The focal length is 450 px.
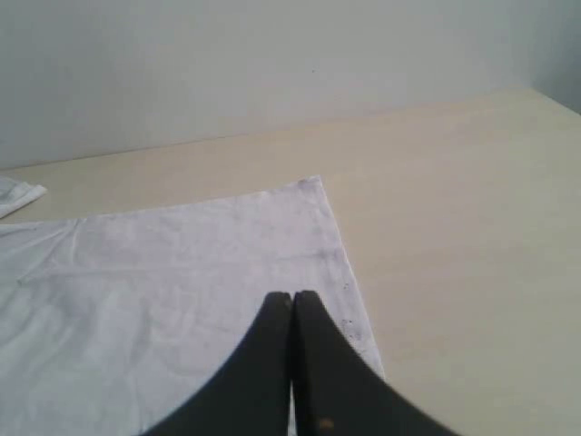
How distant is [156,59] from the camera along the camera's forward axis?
58.9 cm

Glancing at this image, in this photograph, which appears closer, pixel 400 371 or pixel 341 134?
pixel 400 371

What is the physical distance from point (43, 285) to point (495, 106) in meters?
0.608

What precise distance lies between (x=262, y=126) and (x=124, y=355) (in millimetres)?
404

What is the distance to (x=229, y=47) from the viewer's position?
1.932 ft

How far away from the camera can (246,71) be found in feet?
2.006

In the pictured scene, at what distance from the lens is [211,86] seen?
620mm

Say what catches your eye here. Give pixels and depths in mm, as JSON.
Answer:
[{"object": "T-shirt", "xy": [164, 273], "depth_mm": 417}, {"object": "hem", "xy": [332, 227], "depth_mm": 447}]

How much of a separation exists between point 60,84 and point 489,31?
580 mm

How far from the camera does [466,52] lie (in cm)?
62.8

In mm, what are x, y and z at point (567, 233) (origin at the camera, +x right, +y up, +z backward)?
(249, -29, -403)

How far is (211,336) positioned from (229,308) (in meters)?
0.030

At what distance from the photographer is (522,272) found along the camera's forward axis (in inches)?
14.56

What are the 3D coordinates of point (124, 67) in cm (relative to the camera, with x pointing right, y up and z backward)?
(-21.5, 17.5, -59.1)

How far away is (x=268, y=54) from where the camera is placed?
0.600 metres

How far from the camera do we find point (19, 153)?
2.136ft

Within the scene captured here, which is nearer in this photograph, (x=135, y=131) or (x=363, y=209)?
(x=363, y=209)

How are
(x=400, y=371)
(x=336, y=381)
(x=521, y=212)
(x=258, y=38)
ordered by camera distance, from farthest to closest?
(x=258, y=38) → (x=521, y=212) → (x=400, y=371) → (x=336, y=381)
